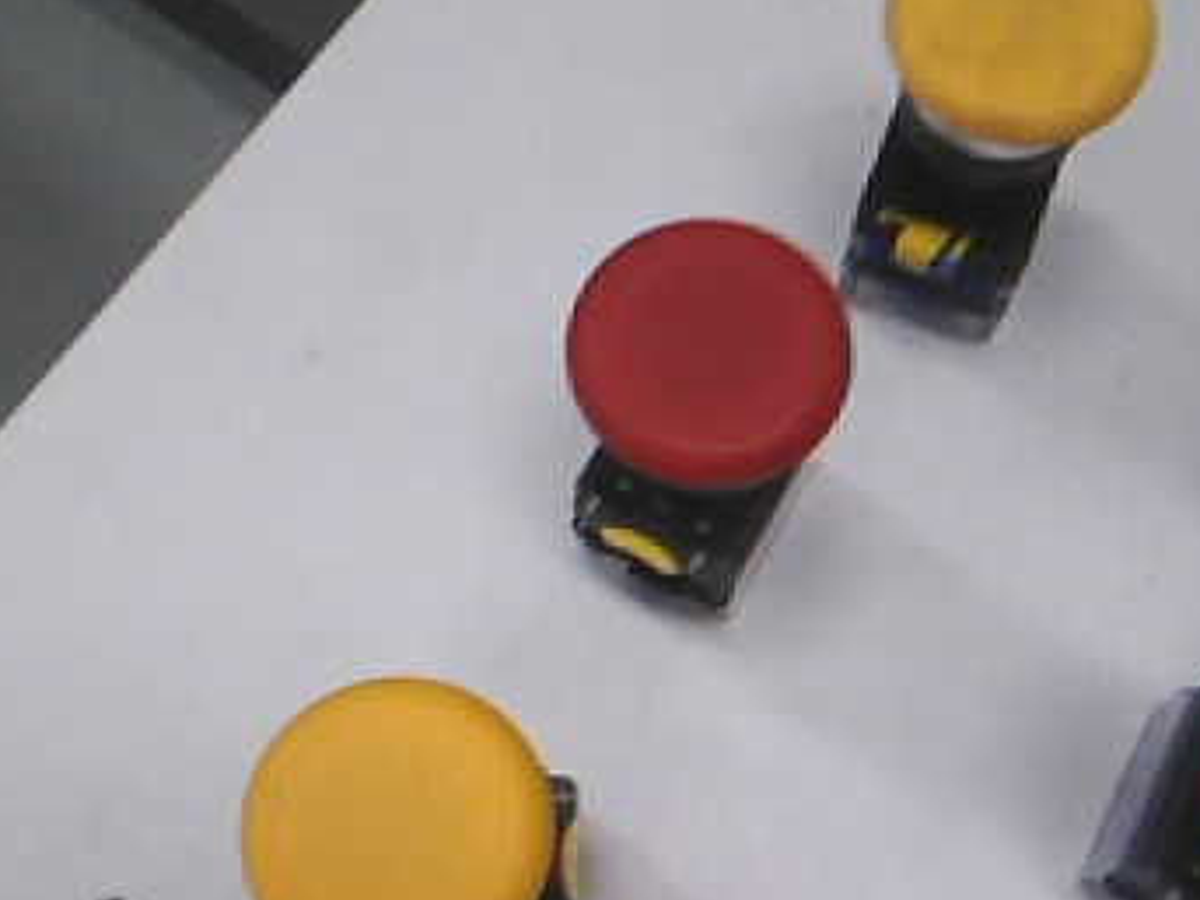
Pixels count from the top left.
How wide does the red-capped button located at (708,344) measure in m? Around 0.037 metres
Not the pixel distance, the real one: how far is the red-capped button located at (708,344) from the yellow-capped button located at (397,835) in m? Around 0.075 metres
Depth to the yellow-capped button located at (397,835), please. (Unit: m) Around 0.209 metres
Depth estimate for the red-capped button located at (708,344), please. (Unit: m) Around 0.225 metres
